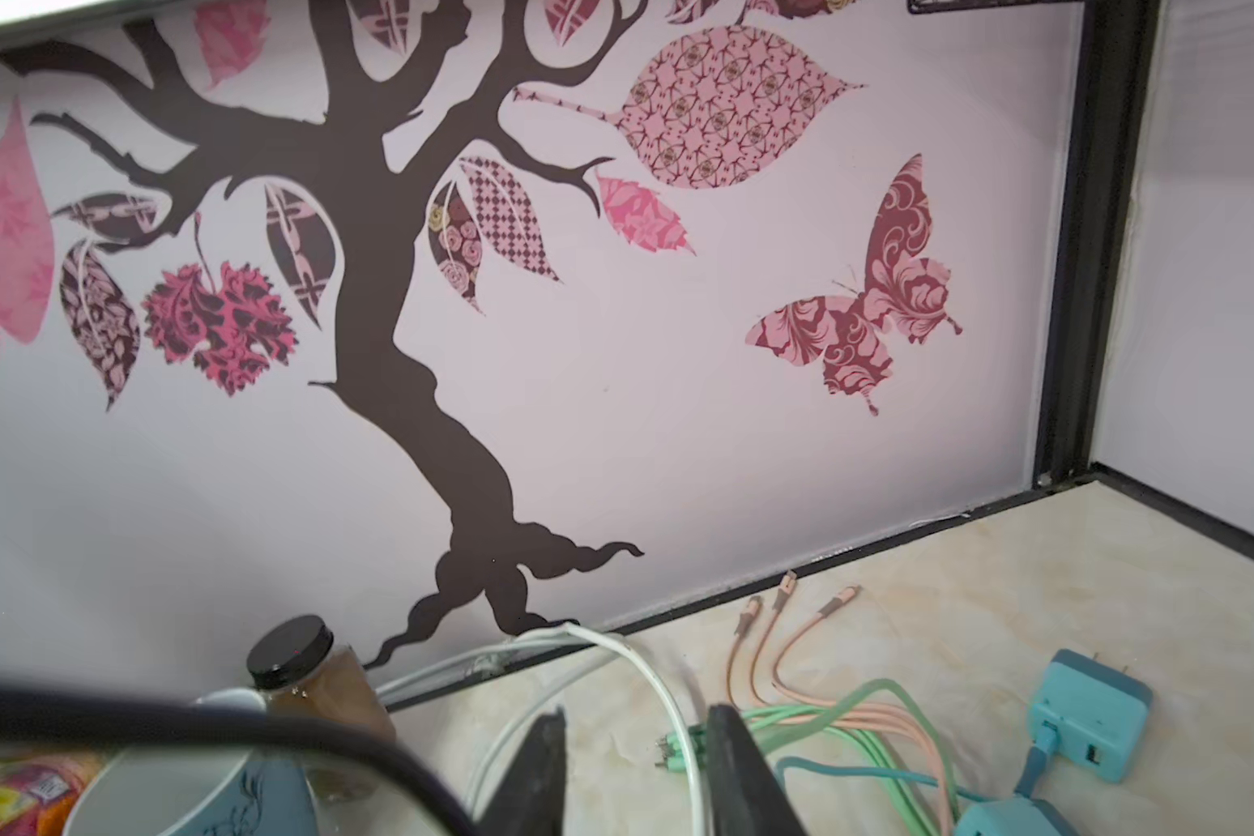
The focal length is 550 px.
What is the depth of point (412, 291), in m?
0.371
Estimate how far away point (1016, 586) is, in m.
0.379
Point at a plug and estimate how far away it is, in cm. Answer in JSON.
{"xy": [1089, 708], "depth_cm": 27.3}
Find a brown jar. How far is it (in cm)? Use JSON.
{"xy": [311, 678], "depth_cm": 31.4}
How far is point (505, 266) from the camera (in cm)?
37.6
